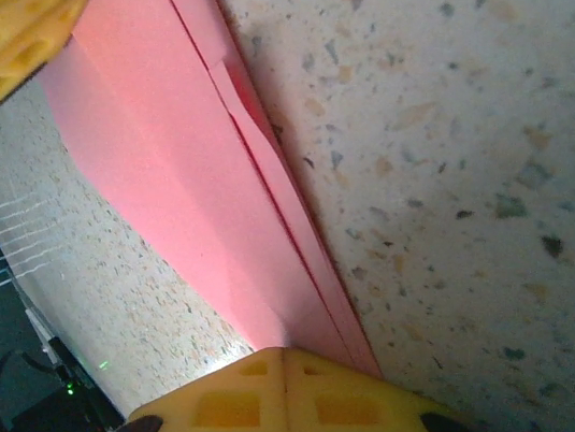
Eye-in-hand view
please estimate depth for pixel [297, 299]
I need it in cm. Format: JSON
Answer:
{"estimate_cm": 7.9}
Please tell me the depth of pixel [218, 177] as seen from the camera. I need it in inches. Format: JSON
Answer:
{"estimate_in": 3.1}
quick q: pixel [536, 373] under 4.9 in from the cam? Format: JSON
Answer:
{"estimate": true}
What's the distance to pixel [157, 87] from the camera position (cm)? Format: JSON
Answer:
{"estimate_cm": 8.2}
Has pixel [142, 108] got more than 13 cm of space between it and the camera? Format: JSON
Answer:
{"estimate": false}
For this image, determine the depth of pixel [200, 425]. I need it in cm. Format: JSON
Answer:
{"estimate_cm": 6.7}
